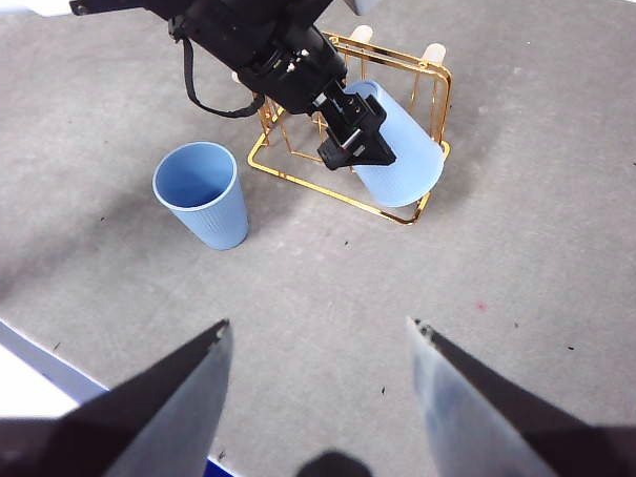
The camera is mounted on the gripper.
Q: From this vantage point, how far off is the spot at pixel (165, 304) in cm? Number only.
A: 52.4
Q: Is the spot at pixel (264, 451) or is the spot at pixel (80, 458) the farther one from the camera?
A: spot at pixel (264, 451)
Q: Is the spot at pixel (343, 284) or the spot at pixel (404, 58) the nearer one?
A: spot at pixel (404, 58)
Q: Let me know the depth of the spot at pixel (141, 61). Give it in cm. Number only.
A: 71.3
